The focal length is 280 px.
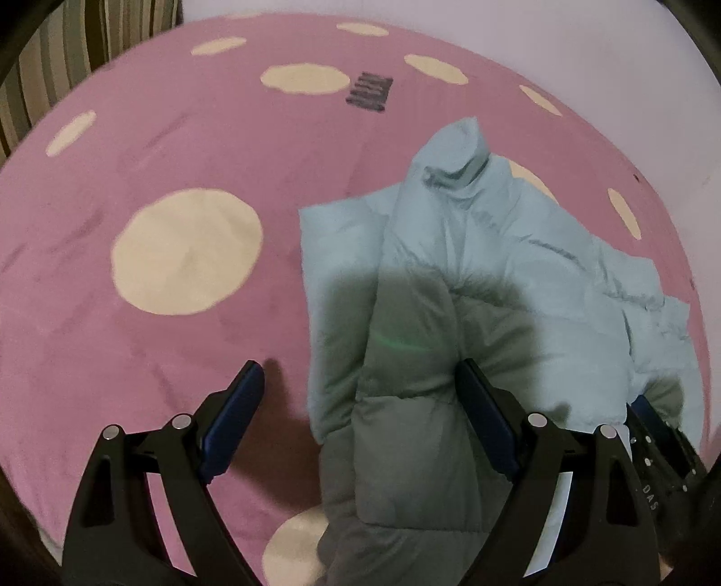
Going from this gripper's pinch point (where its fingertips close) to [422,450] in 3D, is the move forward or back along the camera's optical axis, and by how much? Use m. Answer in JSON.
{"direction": "back", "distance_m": 0.034}

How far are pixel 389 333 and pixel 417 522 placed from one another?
0.275 feet

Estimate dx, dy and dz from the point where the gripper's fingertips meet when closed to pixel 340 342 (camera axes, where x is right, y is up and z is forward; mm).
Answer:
(-9, 13, -9)

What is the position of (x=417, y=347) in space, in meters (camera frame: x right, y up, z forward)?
(0.024, -0.023, 0.116)

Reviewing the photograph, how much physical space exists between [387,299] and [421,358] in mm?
30

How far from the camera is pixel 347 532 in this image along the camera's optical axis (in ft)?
0.27

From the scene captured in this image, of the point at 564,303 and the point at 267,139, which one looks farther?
the point at 267,139

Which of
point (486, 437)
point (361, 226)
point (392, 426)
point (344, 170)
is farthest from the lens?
point (344, 170)

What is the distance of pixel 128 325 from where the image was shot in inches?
4.73

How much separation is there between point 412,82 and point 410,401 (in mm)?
397

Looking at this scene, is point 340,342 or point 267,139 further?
point 267,139

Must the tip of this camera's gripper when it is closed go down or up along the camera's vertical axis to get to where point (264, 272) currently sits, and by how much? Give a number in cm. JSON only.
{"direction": "up", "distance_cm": 4.7}

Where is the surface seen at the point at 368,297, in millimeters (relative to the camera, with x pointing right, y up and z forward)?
(4, -2, 131)

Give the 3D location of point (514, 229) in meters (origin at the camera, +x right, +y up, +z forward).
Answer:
(0.105, 0.043, 0.165)

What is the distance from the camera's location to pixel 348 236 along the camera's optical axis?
142mm

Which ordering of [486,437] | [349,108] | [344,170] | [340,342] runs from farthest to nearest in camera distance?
[349,108]
[344,170]
[340,342]
[486,437]

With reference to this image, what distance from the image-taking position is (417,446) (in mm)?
97

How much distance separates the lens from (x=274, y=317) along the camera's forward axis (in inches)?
5.63

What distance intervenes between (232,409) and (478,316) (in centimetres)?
12.4

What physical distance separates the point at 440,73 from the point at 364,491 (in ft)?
1.73

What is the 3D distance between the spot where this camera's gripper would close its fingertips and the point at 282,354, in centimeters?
4.0

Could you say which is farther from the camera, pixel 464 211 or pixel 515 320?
pixel 464 211

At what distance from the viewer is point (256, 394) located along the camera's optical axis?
0.10 metres

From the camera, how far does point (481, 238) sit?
0.16m

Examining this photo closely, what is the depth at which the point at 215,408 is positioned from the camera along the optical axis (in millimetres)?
76

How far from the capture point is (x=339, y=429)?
111mm

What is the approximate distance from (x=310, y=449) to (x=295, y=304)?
0.08 metres
